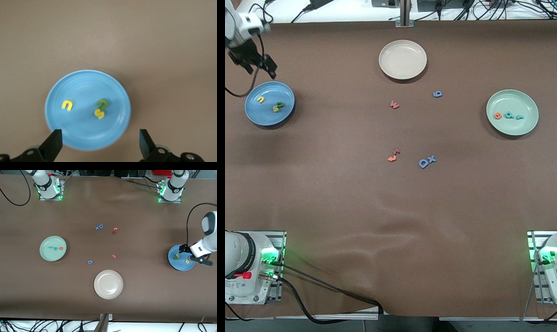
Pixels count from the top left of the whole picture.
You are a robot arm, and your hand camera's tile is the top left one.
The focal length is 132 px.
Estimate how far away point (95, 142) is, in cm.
32.8
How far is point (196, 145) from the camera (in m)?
0.369
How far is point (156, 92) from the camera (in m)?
0.339
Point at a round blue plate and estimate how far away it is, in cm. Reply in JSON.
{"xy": [115, 87], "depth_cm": 31.7}
